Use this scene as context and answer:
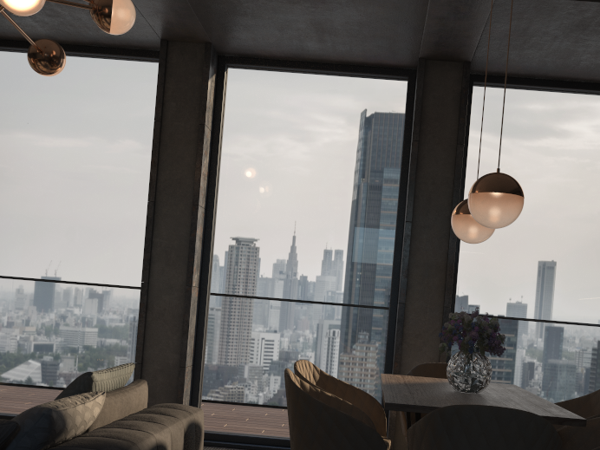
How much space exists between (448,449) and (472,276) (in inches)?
138

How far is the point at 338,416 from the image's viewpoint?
118 inches

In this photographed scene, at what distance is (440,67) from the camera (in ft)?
18.9

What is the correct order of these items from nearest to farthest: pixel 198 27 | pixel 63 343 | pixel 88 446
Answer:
pixel 88 446, pixel 198 27, pixel 63 343

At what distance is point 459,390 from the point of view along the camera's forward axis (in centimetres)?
349

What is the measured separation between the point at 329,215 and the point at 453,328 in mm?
2584

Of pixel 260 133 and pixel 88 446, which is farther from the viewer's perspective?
pixel 260 133

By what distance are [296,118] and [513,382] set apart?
2647 mm

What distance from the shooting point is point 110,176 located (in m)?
6.18

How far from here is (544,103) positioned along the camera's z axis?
593cm

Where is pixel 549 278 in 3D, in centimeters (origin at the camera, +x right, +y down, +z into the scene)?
(191, 41, 577)

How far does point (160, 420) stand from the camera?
10.3 ft

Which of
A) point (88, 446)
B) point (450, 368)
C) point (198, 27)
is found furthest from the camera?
point (198, 27)

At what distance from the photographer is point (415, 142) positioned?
5.69 m

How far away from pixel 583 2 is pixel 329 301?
2721mm

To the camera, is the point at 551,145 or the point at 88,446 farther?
the point at 551,145

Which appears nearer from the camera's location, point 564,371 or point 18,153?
point 564,371

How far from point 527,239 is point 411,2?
6.79 feet

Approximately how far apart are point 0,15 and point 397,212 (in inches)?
125

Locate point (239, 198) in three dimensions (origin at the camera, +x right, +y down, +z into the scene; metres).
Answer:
(-0.46, -0.19, 6.07)

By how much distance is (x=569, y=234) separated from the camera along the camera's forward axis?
579cm

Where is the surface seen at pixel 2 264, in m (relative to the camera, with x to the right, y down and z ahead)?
(-2.33, 0.32, 6.18)

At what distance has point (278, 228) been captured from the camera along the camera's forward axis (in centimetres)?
601
